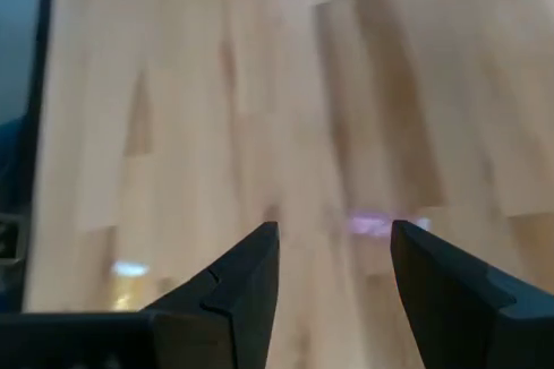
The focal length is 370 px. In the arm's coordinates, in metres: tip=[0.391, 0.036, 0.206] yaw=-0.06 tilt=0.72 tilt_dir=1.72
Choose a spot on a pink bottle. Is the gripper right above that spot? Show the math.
Pink bottle: at (373, 225)
Where the gripper would land: (366, 277)
Error right in the image ~ 0.009 m
Error up in the image ~ 0.042 m
Image right, in the arm's axes = (cos(yaw), sin(yaw)) = (cos(-0.06), sin(-0.06)) = (0.998, -0.060)
Image up, in the arm's axes = (-sin(yaw), cos(yaw)) = (0.060, 0.998)
Move = error right * image right + error up * image up = 0.009 * (0.998, -0.060) + 0.042 * (0.060, 0.998) = (0.012, 0.041) m
New position = tip + move = (0.391, 0.036) + (0.012, 0.041) = (0.403, 0.077) m
Distance to move = sqrt(0.012**2 + 0.041**2) = 0.043 m
Lined up (within 0.02 m)? 0.043 >= 0.02, so no
